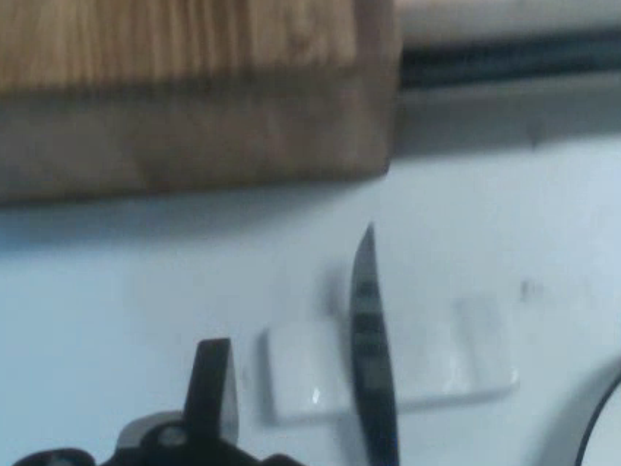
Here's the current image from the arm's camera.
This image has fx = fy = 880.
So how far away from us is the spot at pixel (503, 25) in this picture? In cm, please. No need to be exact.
34 centimetres from the camera.
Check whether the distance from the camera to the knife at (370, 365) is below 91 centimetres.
Yes.
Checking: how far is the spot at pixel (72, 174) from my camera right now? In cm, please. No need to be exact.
The camera is 37 centimetres from the spot at pixel (72, 174).
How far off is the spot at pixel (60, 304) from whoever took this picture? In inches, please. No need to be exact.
The camera is 16 inches from the spot at pixel (60, 304).
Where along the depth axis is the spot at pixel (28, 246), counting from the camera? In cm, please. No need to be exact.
Its depth is about 41 centimetres.
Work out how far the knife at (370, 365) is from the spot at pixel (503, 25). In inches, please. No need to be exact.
That's roughly 6 inches.
